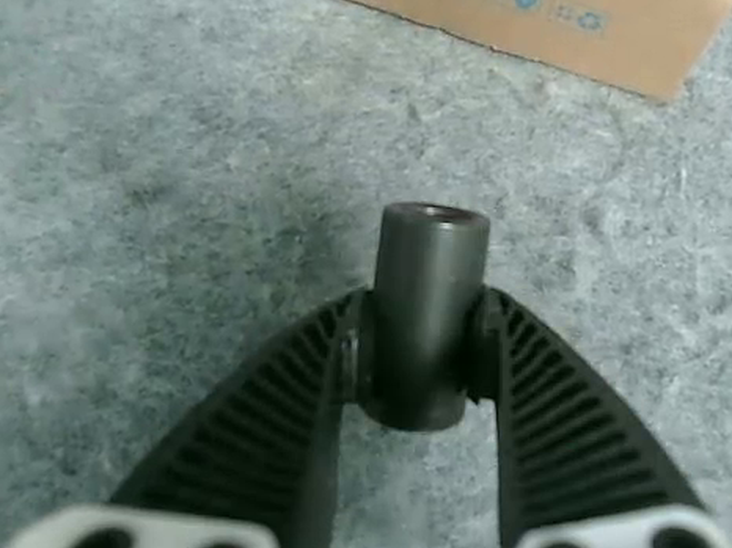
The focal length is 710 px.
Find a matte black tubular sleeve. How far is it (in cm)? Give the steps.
Position in the image: (434, 247)
Edge pixels: (364, 309), (467, 325)
Span in the image = sqrt((467 - 364)^2 + (325 - 309)^2) = 104 px
True span ≈ 1.8 cm
Depth = focal length * true span / span in the image = 710 * 1.8 / 104 = 12.3 cm
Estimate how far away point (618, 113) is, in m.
0.244
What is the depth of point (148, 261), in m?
0.191
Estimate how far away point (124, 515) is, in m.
0.070
